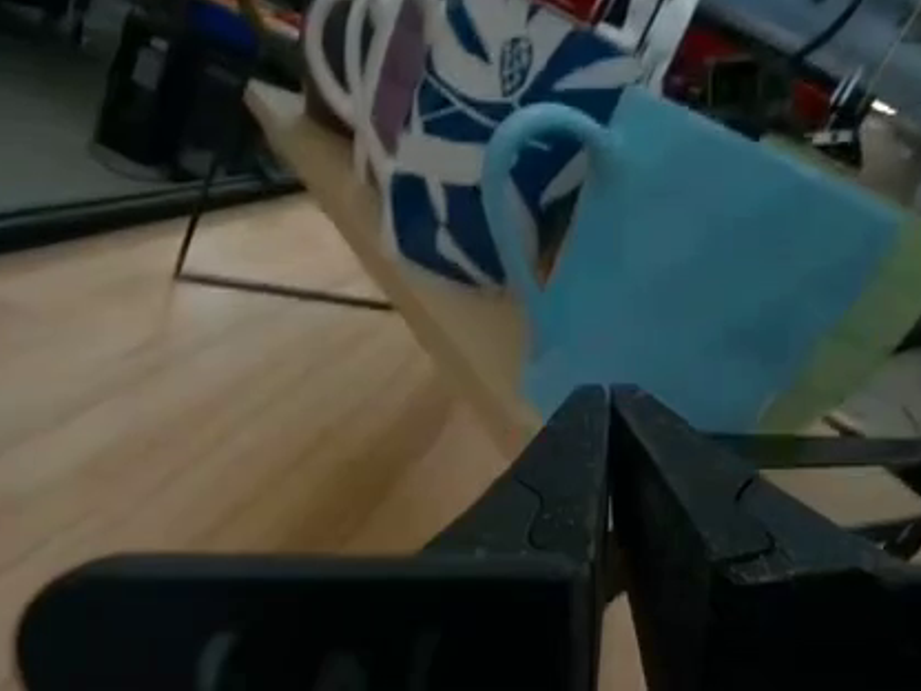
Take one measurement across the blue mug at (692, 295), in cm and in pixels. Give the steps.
Actual size ≈ 9.8 cm
Edge pixels: (485, 202), (816, 351)
Apparent size = √((816 − 485)² + (351 − 202)²) = 363 px
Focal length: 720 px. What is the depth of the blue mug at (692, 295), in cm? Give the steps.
Depth = focal length × actual size / apparent size = 720 × 9.8 / 363 = 19.4 cm
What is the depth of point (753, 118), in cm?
54.3
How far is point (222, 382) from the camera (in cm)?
40.5
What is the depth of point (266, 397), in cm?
41.1
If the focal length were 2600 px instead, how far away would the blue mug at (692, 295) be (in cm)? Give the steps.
Depth = focal length × actual size / apparent size = 2600 × 9.8 / 363 = 70.2 cm
